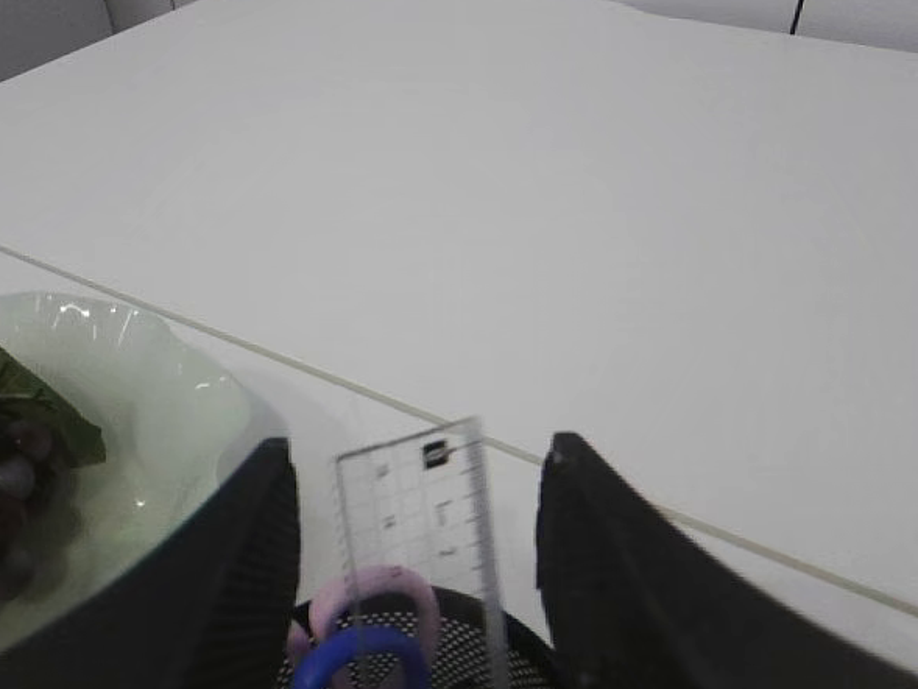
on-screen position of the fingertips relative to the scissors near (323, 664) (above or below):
above
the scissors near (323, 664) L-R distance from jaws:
0.016m to the left
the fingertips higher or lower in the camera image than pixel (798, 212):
lower
